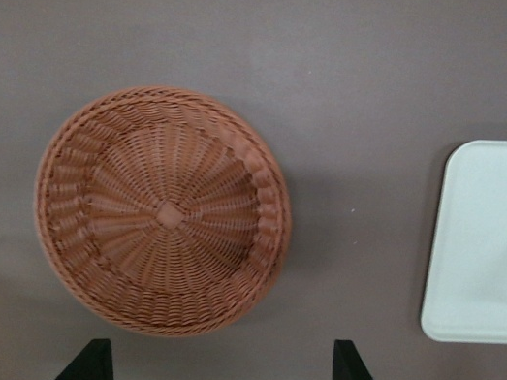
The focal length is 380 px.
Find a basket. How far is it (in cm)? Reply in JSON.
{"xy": [165, 210], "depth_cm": 46.6}
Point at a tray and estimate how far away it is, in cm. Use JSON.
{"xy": [493, 260], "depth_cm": 48.0}
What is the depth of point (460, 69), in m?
0.422
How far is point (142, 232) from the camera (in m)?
0.475
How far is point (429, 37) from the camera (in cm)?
41.4
